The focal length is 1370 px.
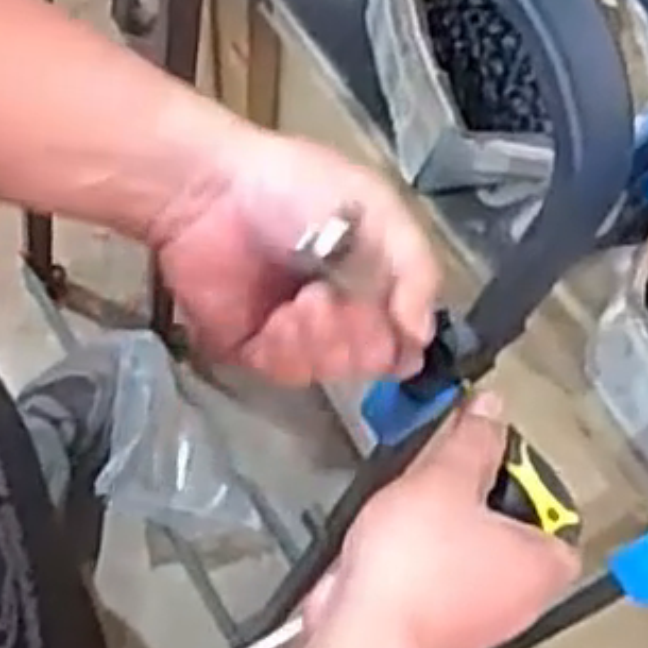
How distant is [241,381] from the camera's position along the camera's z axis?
154.9cm

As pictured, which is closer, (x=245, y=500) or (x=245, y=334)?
(x=245, y=334)

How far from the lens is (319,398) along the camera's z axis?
152.3 cm

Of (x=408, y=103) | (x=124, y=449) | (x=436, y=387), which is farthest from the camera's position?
(x=124, y=449)

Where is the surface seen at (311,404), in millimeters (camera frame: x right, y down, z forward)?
(-15, 89, 1525)

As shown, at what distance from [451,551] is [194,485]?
911mm

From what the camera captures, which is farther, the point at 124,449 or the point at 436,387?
the point at 124,449

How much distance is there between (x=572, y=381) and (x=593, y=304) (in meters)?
0.05

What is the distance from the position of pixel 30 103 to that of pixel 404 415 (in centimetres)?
24.9

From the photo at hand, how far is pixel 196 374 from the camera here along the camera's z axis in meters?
1.54

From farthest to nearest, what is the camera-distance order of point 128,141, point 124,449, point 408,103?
point 124,449 > point 408,103 > point 128,141

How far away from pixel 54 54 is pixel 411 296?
172 mm

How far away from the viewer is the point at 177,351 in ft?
5.01

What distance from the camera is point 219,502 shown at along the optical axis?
145.2 centimetres

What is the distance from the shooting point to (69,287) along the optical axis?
1.57 m

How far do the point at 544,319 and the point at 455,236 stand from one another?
7.0cm

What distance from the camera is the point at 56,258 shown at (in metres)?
1.57

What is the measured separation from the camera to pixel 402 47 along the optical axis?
2.525ft

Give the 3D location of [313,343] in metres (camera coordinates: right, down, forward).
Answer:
(-0.004, 0.007, 0.545)

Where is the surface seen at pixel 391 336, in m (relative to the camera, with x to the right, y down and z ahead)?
(0.028, 0.005, 0.567)

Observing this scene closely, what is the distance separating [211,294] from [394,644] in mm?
157

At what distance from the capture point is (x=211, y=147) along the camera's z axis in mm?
536
